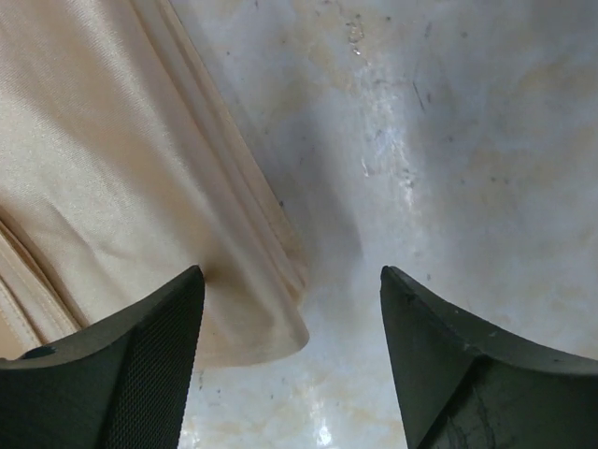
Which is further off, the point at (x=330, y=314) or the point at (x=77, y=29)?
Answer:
The point at (x=330, y=314), I'd say.
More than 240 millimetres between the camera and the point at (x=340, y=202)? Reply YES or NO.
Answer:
NO
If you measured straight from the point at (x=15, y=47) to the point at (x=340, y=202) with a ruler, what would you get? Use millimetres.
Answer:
That's roughly 129 millimetres.
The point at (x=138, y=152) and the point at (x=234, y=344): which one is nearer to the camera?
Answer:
I'd say the point at (x=138, y=152).
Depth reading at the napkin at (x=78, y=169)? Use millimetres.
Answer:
Somewhere near 148 millimetres.
